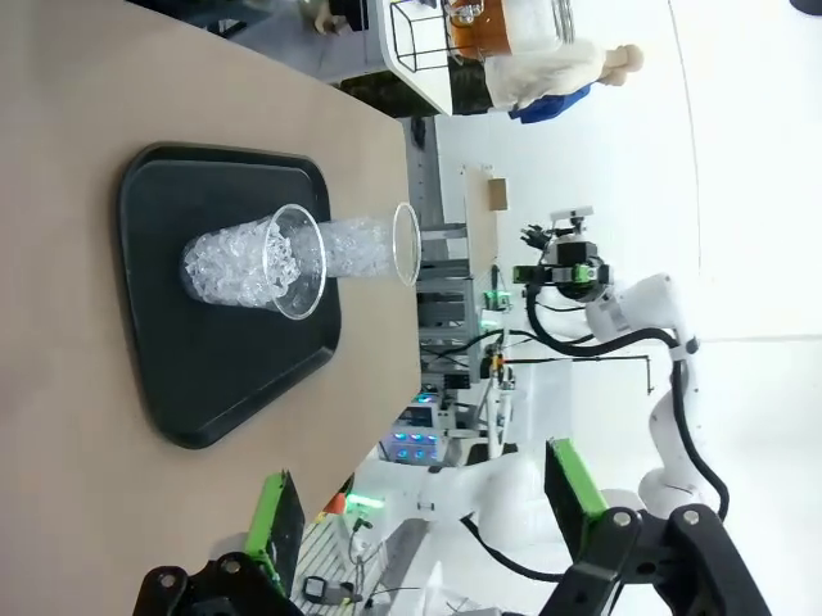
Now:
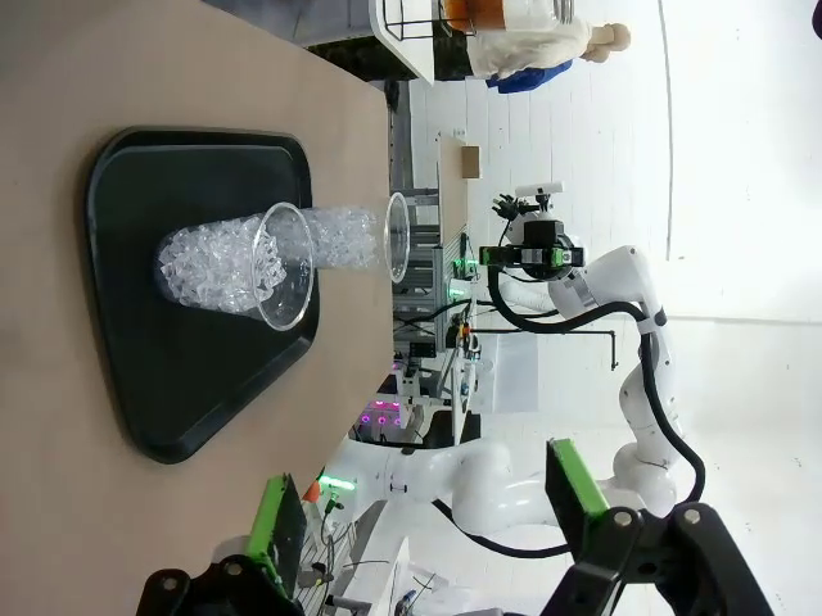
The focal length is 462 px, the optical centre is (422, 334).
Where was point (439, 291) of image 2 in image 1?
[472, 323]
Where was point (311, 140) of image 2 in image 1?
[328, 163]
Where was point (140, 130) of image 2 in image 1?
[167, 144]
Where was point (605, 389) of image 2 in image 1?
[638, 416]
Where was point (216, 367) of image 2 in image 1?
[238, 367]
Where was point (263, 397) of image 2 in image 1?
[286, 401]
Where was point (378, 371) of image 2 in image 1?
[405, 391]
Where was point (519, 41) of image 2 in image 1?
[536, 69]
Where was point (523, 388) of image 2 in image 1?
[558, 416]
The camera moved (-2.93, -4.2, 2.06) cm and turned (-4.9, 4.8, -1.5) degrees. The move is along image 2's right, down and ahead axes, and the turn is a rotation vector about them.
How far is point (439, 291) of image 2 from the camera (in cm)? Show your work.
In image 1: (472, 323)
Lens distortion: small
Corrected for the turn = (472, 323) rotated by (4.9, -4.8, 1.5) degrees = (434, 284)
Shift in y = 284 - 291 = -7 px, too small to triangulate
Estimated depth ~ 221.7 cm
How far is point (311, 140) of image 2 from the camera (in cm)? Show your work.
In image 1: (328, 163)
Lens distortion: too large to triangulate
Estimated depth ~ 54.6 cm
